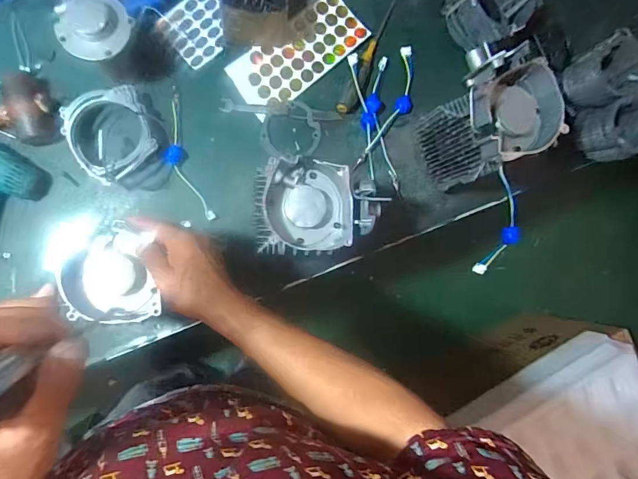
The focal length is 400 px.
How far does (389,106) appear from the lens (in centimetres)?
72.1

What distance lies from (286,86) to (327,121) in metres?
0.088

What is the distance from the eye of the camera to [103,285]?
1.617 ft

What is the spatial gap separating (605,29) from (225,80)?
0.709 meters

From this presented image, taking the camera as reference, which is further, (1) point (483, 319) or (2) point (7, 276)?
(1) point (483, 319)

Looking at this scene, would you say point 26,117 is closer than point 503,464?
No

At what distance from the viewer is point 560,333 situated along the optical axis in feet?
4.419

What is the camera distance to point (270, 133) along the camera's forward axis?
0.691 meters

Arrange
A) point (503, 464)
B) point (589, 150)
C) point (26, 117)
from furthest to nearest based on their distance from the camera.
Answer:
point (589, 150), point (26, 117), point (503, 464)

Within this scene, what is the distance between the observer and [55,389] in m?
0.227

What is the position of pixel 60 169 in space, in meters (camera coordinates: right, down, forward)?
(-0.412, -0.111, 0.625)

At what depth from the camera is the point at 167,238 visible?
17.14 inches

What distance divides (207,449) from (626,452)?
3.549 ft

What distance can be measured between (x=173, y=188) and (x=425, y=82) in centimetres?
48.0

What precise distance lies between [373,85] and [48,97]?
52.9cm

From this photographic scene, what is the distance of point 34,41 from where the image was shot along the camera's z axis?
625 millimetres

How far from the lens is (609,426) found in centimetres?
94.0

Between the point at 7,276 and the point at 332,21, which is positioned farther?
the point at 332,21

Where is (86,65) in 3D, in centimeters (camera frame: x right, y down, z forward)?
(-37.3, -27.5, 64.0)

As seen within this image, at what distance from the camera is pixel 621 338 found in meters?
1.162

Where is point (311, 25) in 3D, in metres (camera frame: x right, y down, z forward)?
(-0.016, -0.361, 0.709)

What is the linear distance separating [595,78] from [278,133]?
572mm

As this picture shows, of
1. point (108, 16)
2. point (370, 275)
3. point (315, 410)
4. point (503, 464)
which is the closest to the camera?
point (503, 464)
